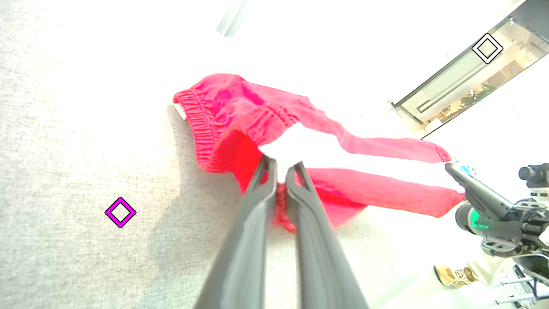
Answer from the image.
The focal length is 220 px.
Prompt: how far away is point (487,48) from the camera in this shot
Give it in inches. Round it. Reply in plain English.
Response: Point (487,48) lies at roughly 134 inches from the camera.

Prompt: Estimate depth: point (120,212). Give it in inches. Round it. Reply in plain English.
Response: Point (120,212) is at a depth of 5 inches.

